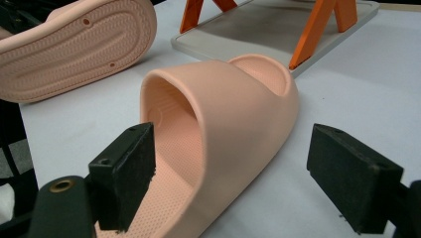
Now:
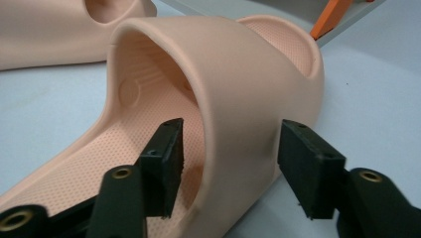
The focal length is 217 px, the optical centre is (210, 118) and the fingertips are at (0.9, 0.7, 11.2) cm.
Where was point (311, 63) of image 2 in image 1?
[284, 86]
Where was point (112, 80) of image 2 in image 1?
[143, 109]
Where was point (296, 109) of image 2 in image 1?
[272, 121]
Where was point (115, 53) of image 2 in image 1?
[145, 91]
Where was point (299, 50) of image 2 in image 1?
[276, 77]
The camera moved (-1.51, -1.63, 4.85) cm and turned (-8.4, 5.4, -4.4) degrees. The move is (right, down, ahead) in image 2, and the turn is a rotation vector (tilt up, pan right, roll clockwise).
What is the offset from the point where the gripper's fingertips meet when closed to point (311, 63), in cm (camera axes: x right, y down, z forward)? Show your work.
In image 1: (284, 86)
Lens distortion: small
Without the rotation = (284, 86) rotated by (8.4, -5.4, 4.4) degrees = (267, 59)
Disparity in x = 267 − 311 = -44 px
Pixels from centre = 267 − 210 = 57 px
Depth = (focal length × move right − pixels from centre × move ahead) / disparity = (217 × (-1.51) − 57 × 4.85) / (-44) = (-327.67 − 276.45) / (-44) = -604.12 / (-44) = 13.7 cm
Right of the camera = (x − centre x) × depth / focal length = (311 − 210) × 13.7 / 217 = 6.4 cm
Down from the camera = (y − centre y) × depth / focal length = (63 − 118) × 13.7 / 217 = -3.5 cm
Offset = (right, down, depth) − fingertips = (6.4, -3.5, 13.7) − (0.9, 0.7, 11.2) = (5.5, -4.2, 2.5) cm
Would the fingertips close on that exact spot? no
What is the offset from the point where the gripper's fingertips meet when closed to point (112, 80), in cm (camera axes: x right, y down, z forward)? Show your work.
In image 1: (143, 109)
Lens distortion: small
Without the rotation = (143, 109) rotated by (8.4, -5.4, 4.4) degrees = (121, 70)
Disparity in y = 70 − 80 = -10 px
Pixels from centre = 70 − 118 = -48 px
Depth = (focal length × move down − pixels from centre × move ahead) / disparity = (217 × (-1.63) − (-48) × 4.85) / (-10) = (-353.71 − (-232.8)) / (-10) = -120.91 / (-10) = 12.1 cm
Right of the camera = (x − centre x) × depth / focal length = (112 − 210) × 12.1 / 217 = -5.5 cm
Down from the camera = (y − centre y) × depth / focal length = (80 − 118) × 12.1 / 217 = -2.1 cm
Offset = (right, down, depth) − fingertips = (-5.5, -2.1, 12.1) − (0.9, 0.7, 11.2) = (-6.4, -2.8, 0.9) cm
Would the fingertips close on that exact spot? no
